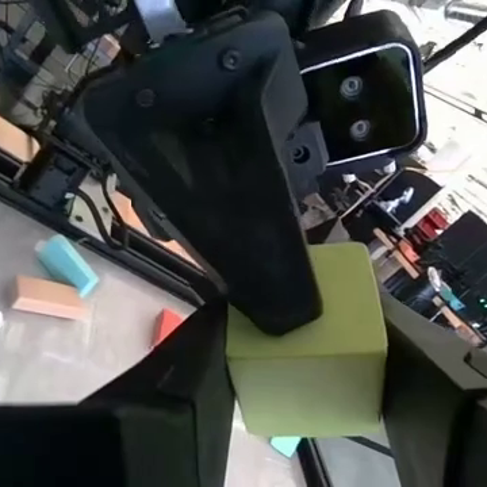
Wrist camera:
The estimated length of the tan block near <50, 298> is 61 millimeters.
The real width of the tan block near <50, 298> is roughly 30 millimeters.
